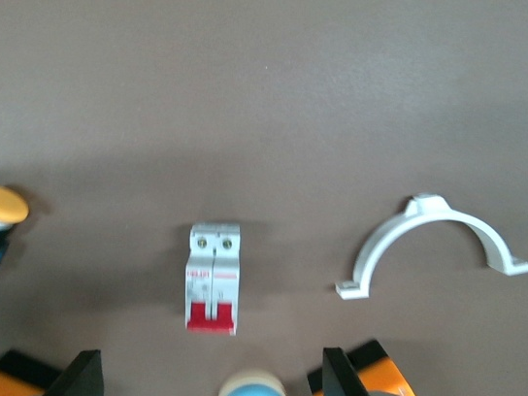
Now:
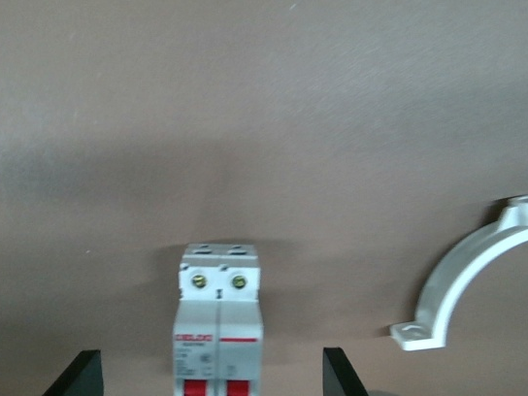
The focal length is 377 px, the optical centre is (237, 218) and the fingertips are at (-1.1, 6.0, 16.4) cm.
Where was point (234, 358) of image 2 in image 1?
[222, 287]
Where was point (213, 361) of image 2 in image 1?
[209, 290]
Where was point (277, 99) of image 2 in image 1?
[256, 126]
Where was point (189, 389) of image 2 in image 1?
[195, 308]
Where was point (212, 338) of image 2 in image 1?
[209, 274]
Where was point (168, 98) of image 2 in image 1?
[184, 124]
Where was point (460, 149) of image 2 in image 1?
[379, 161]
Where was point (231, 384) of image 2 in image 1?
[220, 306]
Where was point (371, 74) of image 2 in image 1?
[318, 110]
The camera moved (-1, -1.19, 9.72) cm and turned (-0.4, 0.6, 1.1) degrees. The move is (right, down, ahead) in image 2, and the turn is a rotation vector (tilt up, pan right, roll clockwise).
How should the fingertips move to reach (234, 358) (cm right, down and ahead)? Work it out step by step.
Same point in image 1: (222, 287)
Lens distortion: small
With the camera's turn undone = (222, 287) rotated by (0.4, -0.6, -1.1) degrees = (219, 285)
Disparity in y = 285 - 358 = -73 px
Pixels from centre = 285 - 218 = 67 px
Depth = (focal length × move down - pixels from centre × move ahead) / disparity = (377 × (-1.19) - 67 × 9.72) / (-73) = (-448.63 - 651.24) / (-73) = -1099.87 / (-73) = 15.1 cm
Right of the camera = (x - centre x) × depth / focal length = (234 - 237) × 15.1 / 377 = -0.1 cm
Down from the camera = (y - centre y) × depth / focal length = (358 - 218) × 15.1 / 377 = 5.6 cm
From the fingertips = (right, down, depth) - fingertips = (-0.1, 5.6, 15.1) - (-1.1, 6.0, 16.4) = (1.0, -0.4, -1.3) cm
Is that point where the fingertips would close? yes
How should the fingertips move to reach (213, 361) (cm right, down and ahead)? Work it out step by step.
Same point in image 1: (209, 290)
Lens distortion: small
With the camera's turn undone = (209, 290) rotated by (0.4, -0.6, -1.1) degrees = (206, 288)
Disparity in y = 288 - 361 = -73 px
Pixels from centre = 288 - 218 = 70 px
Depth = (focal length × move down - pixels from centre × move ahead) / disparity = (377 × (-1.19) - 70 × 9.72) / (-73) = (-448.63 - 680.4) / (-73) = -1129.03 / (-73) = 15.5 cm
Right of the camera = (x - centre x) × depth / focal length = (213 - 237) × 15.5 / 377 = -1.0 cm
Down from the camera = (y - centre y) × depth / focal length = (361 - 218) × 15.5 / 377 = 5.9 cm
From the fingertips = (right, down, depth) - fingertips = (-1.0, 5.9, 15.5) - (-1.1, 6.0, 16.4) = (0.1, -0.1, -0.9) cm
Is that point where the fingertips would close? yes
